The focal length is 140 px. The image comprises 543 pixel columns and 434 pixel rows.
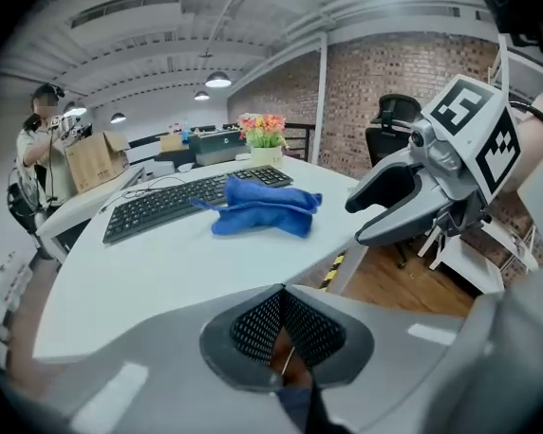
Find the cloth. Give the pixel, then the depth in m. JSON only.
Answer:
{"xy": [258, 207], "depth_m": 0.200}

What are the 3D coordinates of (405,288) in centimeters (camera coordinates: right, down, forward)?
(102.6, 55.6, 76.7)

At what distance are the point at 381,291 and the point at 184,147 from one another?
5.044 ft

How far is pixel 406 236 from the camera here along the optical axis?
116 millimetres

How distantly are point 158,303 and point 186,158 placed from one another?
2.283 feet

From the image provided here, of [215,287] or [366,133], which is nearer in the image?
[215,287]

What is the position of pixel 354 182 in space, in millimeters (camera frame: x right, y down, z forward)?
(258, -110, 400)

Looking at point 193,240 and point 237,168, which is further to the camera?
point 237,168

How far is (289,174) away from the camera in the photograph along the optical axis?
17.22 inches

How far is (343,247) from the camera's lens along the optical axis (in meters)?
0.190

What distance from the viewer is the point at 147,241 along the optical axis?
0.198m

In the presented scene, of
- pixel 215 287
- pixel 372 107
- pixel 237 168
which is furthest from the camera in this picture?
pixel 372 107

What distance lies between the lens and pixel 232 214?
0.206 metres

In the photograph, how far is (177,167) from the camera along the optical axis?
0.620 m

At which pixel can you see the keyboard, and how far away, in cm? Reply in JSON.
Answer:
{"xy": [179, 198], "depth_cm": 27.4}

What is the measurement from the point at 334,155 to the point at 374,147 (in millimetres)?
1442

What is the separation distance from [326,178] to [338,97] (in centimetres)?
218.5

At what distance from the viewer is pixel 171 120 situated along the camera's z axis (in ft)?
12.067

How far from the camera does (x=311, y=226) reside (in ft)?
0.742
